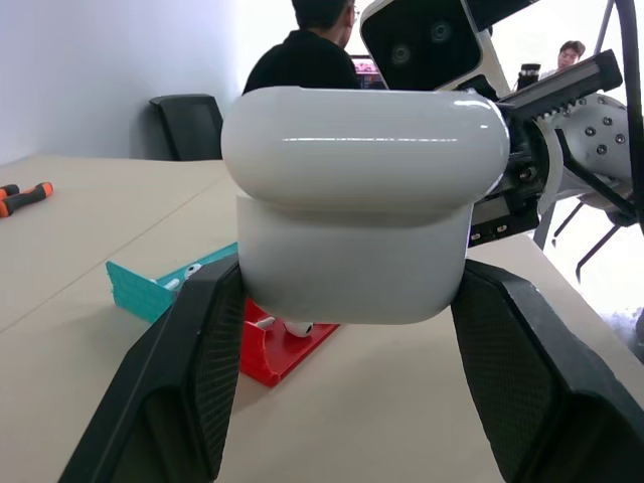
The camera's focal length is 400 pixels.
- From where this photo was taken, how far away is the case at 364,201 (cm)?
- 7.4 centimetres
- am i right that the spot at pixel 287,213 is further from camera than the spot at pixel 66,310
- No
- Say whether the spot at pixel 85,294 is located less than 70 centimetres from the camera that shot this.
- Yes
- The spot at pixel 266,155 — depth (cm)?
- 7.0 centimetres
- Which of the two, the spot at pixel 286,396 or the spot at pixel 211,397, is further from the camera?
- The spot at pixel 286,396
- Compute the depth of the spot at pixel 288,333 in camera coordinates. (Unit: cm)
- 26.8 centimetres
